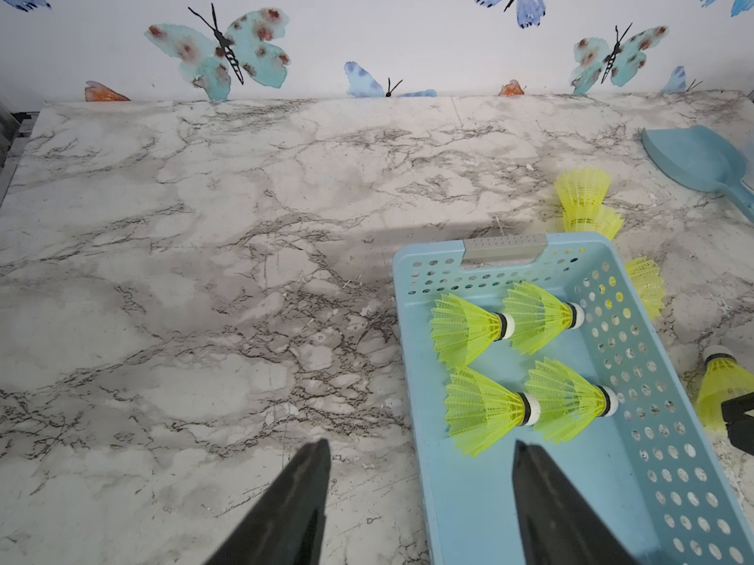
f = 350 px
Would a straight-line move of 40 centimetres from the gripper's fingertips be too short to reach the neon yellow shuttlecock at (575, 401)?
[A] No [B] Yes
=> [A]
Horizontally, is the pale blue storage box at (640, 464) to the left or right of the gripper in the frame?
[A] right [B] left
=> [A]
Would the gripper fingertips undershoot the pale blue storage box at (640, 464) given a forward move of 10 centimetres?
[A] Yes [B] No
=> [A]
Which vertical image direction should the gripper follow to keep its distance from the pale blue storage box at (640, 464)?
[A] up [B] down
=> [A]
